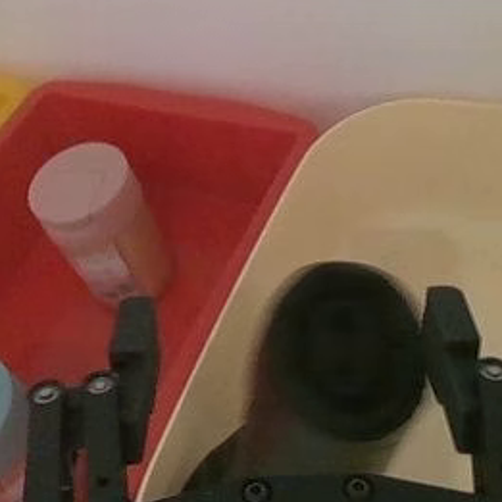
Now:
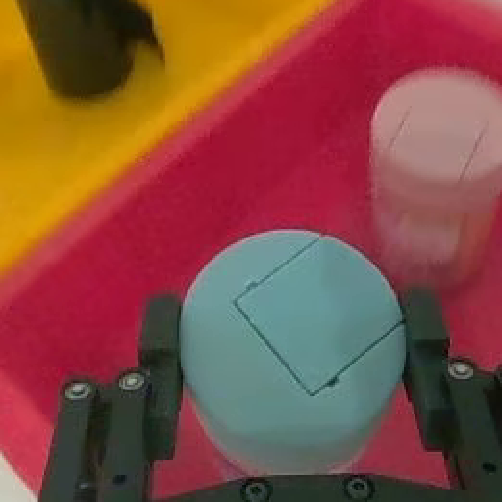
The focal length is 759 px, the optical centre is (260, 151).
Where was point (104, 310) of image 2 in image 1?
out of view
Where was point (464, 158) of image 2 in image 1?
[92, 197]
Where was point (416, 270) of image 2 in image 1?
[116, 293]
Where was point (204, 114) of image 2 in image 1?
out of view
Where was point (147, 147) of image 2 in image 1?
out of view
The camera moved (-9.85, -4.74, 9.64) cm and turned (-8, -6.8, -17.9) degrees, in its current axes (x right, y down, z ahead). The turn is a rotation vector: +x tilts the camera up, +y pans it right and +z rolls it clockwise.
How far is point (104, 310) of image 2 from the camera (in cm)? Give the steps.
Same point in image 1: out of view, so can't triangulate
Estimated depth ≈ 29.2 cm
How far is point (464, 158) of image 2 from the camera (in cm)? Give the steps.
Same point in image 1: (92, 197)
Lens distortion: small
Without the rotation = (92, 197) rotated by (8, 6.8, 17.9) degrees = (193, 53)
Shift in x = 193 - 464 = -271 px
Pixels from centre = 193 - 260 = -67 px
Depth = (focal length * move right - pixels from centre * move ahead) / shift = (759 * (-9.85) - (-67) * 9.64) / (-271) = (-7476.15 - (-645.88)) / (-271) = -6830.27 / (-271) = 25.2 cm
